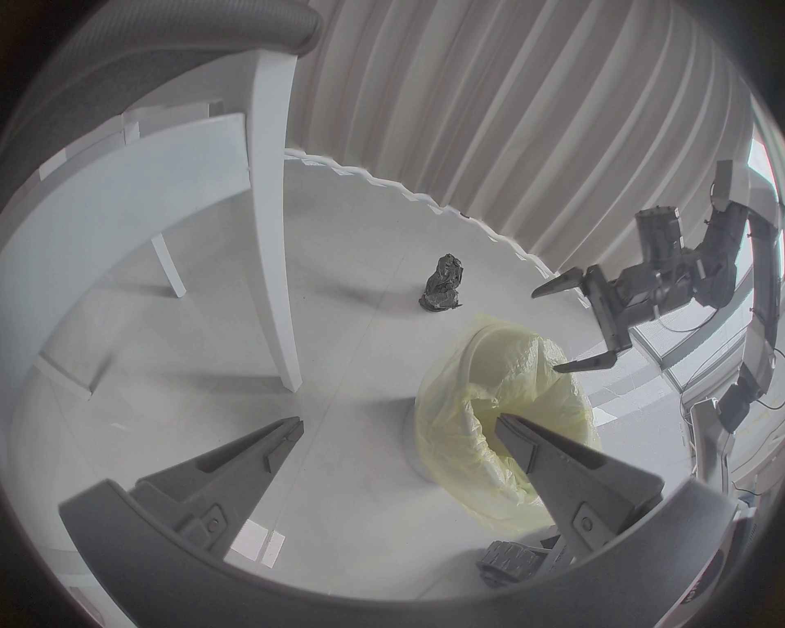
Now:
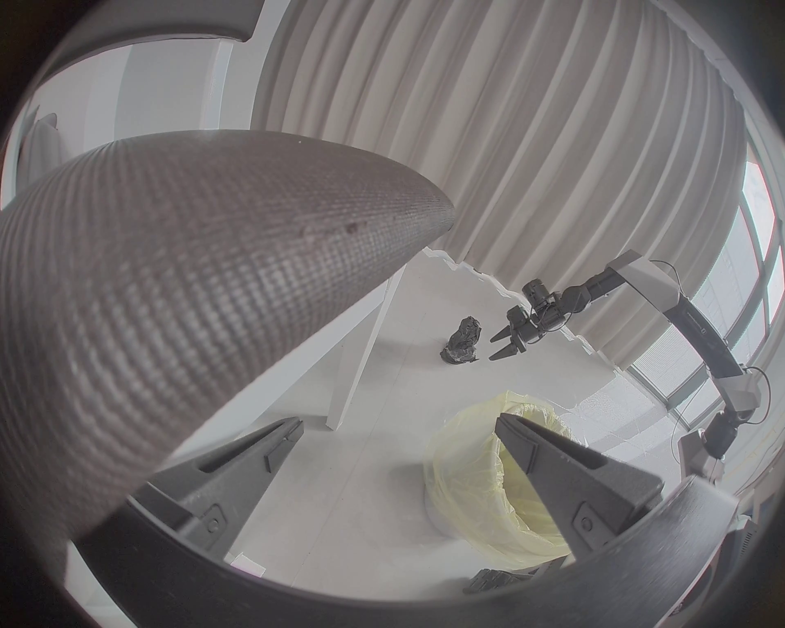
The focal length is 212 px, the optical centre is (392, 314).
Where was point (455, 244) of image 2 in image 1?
[438, 187]
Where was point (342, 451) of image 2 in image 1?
[303, 414]
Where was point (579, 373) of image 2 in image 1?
[575, 325]
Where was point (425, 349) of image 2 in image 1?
[401, 297]
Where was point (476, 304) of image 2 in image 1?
[462, 249]
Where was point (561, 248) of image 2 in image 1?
[555, 189]
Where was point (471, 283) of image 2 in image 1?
[456, 227]
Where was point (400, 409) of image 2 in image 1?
[370, 363]
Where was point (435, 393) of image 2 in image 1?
[412, 344]
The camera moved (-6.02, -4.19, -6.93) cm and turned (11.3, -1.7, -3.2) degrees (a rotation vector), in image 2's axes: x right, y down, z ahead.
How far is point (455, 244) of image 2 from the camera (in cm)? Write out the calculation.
In image 1: (438, 187)
Lens distortion: too large to triangulate
Depth: about 117.5 cm
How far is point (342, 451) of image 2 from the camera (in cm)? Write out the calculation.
In image 1: (303, 414)
Lens distortion: too large to triangulate
Depth: about 37.8 cm
